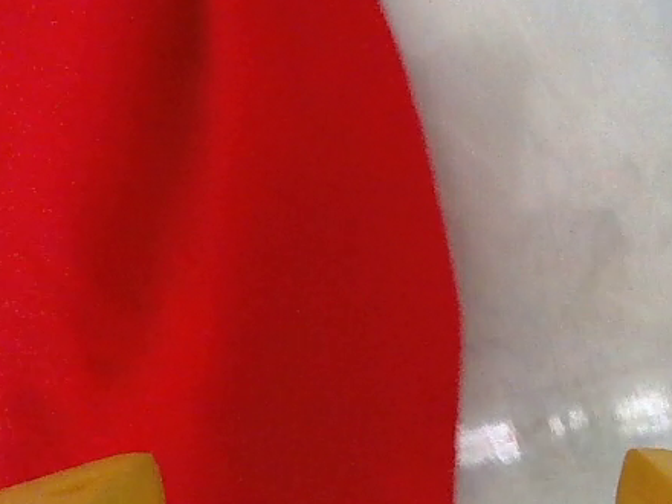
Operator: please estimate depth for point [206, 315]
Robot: Approximately 13.5 centimetres.
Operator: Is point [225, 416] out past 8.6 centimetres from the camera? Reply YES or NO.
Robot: YES.
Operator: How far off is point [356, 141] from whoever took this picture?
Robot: Approximately 12.2 centimetres.
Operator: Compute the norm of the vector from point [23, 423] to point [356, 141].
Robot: Approximately 11.0 centimetres.
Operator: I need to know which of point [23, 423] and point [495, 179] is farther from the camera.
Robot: Point [23, 423].
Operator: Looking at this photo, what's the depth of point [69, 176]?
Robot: Approximately 13.6 centimetres.
